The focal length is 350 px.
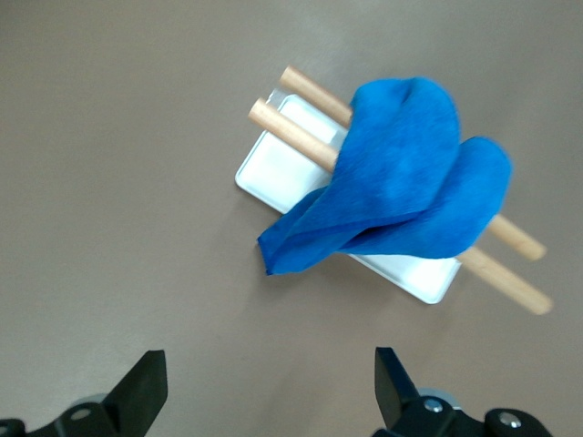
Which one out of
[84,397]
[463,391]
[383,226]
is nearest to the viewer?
[383,226]

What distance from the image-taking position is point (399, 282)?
355 mm

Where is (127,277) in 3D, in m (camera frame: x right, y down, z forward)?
(-0.157, 0.052, 0.330)

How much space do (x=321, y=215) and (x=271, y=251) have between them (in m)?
0.080

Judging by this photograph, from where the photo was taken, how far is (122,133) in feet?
1.098

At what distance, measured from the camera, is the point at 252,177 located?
34.4cm

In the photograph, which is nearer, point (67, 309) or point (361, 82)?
point (67, 309)

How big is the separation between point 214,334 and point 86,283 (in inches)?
5.02

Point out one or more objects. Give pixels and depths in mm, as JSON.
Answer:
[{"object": "towel", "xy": [410, 182], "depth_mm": 211}]

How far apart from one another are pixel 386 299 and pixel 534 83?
287 millimetres

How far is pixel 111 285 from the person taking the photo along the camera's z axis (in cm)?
32.8

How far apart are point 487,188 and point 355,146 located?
0.097 meters

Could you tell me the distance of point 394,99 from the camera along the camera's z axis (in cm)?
24.9

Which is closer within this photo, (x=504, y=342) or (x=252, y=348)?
(x=252, y=348)

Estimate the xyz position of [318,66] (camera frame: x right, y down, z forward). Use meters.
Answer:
(0.025, -0.159, 0.358)

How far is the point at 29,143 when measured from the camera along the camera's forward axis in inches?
12.80

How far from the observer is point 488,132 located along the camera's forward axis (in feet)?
1.233

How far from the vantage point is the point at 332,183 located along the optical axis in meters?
0.212
